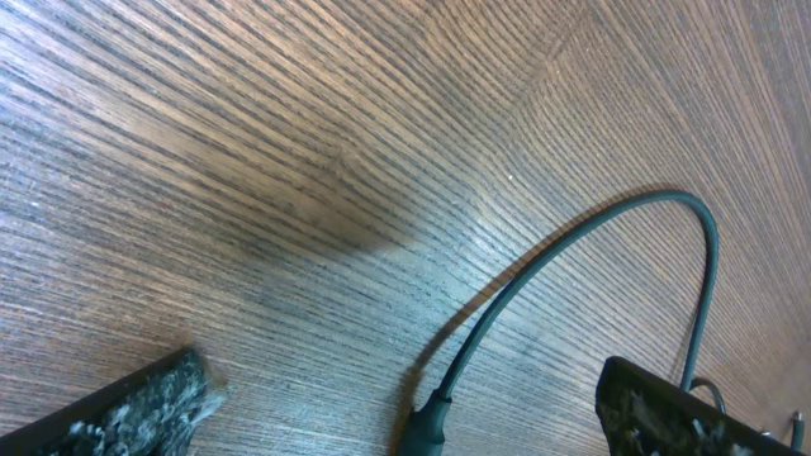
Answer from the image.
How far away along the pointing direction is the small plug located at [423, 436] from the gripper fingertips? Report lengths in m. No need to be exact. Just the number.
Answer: 0.02
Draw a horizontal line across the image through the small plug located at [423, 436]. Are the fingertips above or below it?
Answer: above
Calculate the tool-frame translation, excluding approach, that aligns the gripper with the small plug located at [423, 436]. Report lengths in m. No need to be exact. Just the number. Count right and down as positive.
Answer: (0.01, 0.05)
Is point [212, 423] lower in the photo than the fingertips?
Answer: yes
